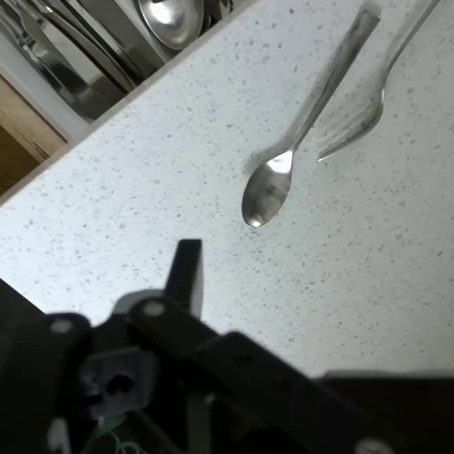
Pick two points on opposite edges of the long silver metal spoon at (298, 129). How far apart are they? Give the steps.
Physical size ~ 17.8 cm
Opposite edges: (249, 224), (365, 2)
Apparent size = sqrt((365 - 249)**2 + (224 - 2)**2) = 250 px
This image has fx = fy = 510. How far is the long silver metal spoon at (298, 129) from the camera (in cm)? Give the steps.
Depth = focal length * physical size / apparent size = 510 * 17.8 / 250 = 36.3 cm
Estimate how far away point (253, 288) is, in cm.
44.8
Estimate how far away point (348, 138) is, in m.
0.39
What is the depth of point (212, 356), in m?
0.09
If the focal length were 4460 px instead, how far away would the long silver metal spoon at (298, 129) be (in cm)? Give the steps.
Depth = focal length * physical size / apparent size = 4460 * 17.8 / 250 = 317.6 cm
